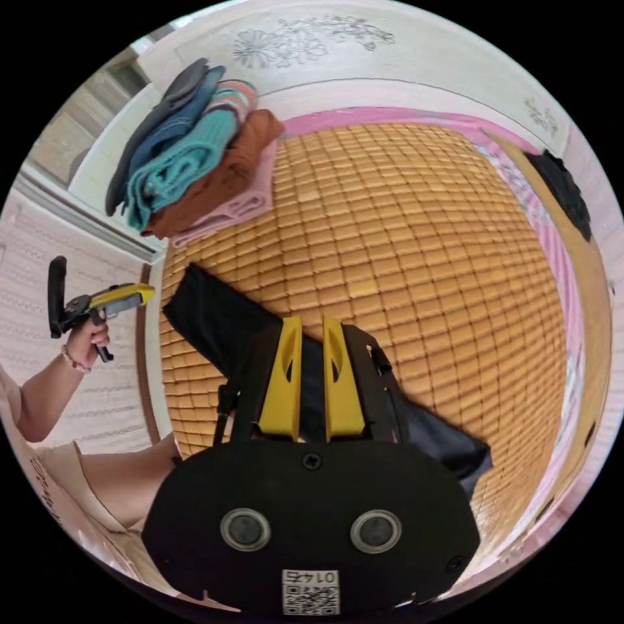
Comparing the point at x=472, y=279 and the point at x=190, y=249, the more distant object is the point at x=190, y=249.
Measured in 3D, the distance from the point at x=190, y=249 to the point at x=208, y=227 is 0.060 meters.
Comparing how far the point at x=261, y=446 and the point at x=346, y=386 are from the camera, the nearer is the point at x=261, y=446.
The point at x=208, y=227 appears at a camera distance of 0.270 meters.
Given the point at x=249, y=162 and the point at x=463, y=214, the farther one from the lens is the point at x=463, y=214.
